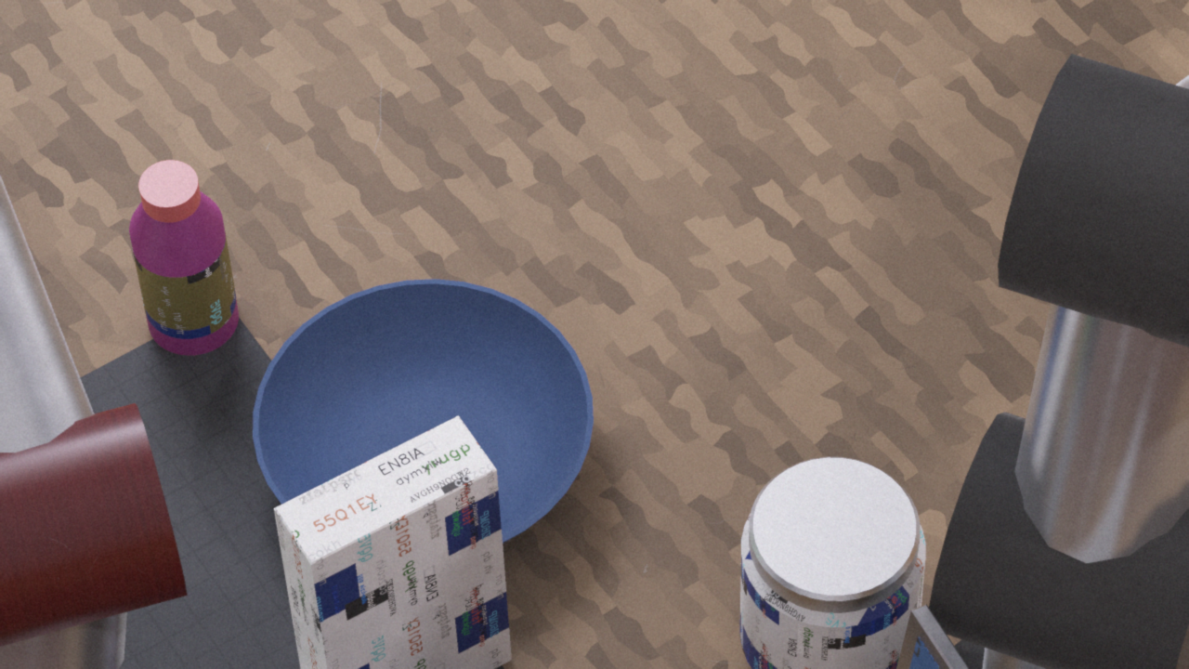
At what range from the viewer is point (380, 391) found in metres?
2.012

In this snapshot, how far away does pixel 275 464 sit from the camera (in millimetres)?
1957

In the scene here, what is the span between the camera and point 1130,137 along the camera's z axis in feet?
5.138

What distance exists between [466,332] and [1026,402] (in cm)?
29.4

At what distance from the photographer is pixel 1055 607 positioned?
1.687 meters

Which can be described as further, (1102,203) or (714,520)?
(714,520)

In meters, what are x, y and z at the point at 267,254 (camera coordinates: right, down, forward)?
(-0.176, -0.043, 2.073)

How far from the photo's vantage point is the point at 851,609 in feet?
5.994

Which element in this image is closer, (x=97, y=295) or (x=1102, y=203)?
(x=1102, y=203)

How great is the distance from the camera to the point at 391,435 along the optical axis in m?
1.997

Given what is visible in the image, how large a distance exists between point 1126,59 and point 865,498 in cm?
40.4

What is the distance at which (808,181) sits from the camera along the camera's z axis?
6.866ft

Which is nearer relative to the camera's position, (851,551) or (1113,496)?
(1113,496)

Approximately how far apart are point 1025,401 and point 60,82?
567 mm

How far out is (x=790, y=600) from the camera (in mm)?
1831

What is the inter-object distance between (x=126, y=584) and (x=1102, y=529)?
42.7cm

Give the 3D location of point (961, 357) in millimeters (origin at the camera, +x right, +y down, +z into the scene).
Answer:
(193, 12, 2023)
